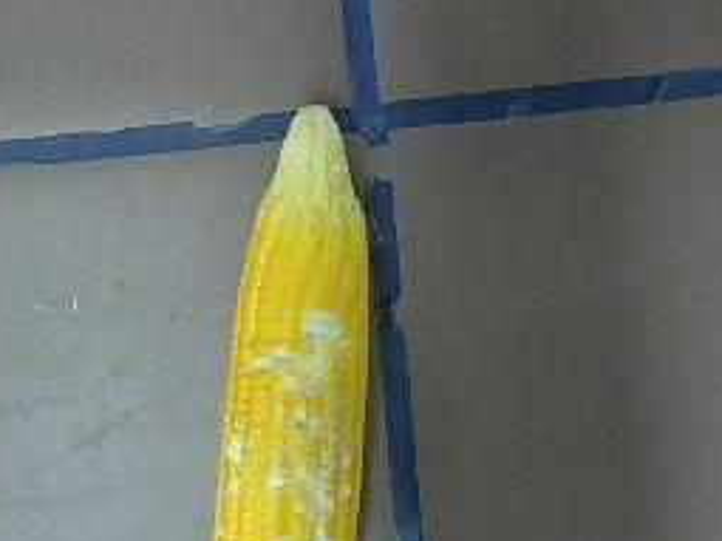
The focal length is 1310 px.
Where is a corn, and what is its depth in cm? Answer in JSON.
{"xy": [293, 434], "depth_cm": 44.1}
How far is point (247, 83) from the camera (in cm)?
47.3
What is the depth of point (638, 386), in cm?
48.8
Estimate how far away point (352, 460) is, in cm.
45.6
